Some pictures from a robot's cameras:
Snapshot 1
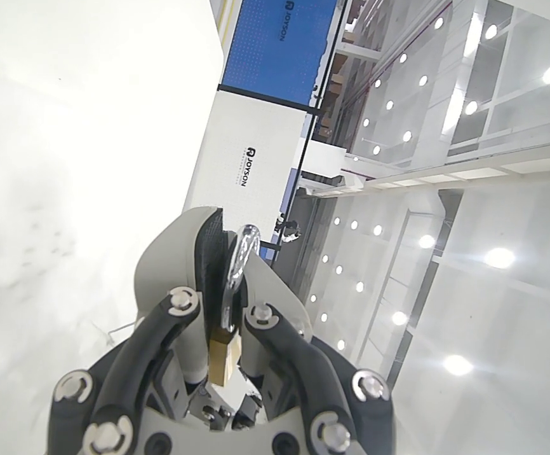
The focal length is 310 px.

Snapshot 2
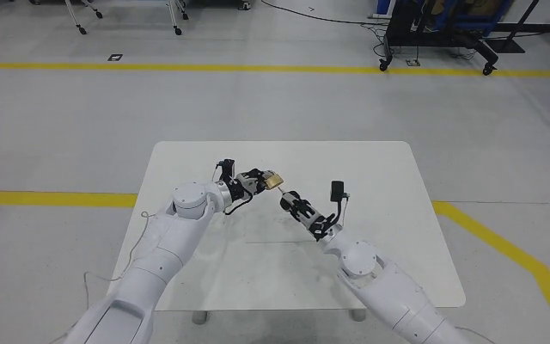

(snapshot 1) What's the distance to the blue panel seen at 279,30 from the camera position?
3.03 meters
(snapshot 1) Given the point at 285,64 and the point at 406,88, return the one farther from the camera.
The point at 406,88
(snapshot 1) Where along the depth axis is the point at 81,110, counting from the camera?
0.20 meters
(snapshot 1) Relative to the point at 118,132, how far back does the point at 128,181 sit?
0.05 meters
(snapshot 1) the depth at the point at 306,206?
8.19 meters
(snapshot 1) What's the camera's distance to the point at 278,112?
3.16 meters
